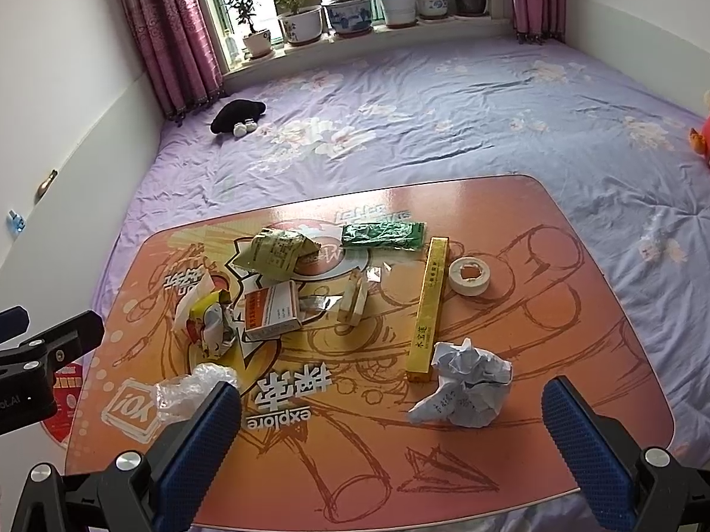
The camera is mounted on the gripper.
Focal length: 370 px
- If a curtain were drawn across the photo starting from the left edge, would the tape roll be hidden before the centre is?
- No.
- Is a left pan the correct fix for the crumpled white paper ball being off-centre?
- No.
- If the yellow snack wrapper at pixel x=211, y=324 were nudged slightly rightward in the image, would it get farther sideways from the crumpled white paper ball?
- No.
- If the yellow snack wrapper at pixel x=211, y=324 were dragged vertically to the bottom of the photo, would the bottom-left quarter contain it?
- Yes.
- To retreat from the tape roll, should a gripper at the image's centre head left or right in the picture?
- Left.
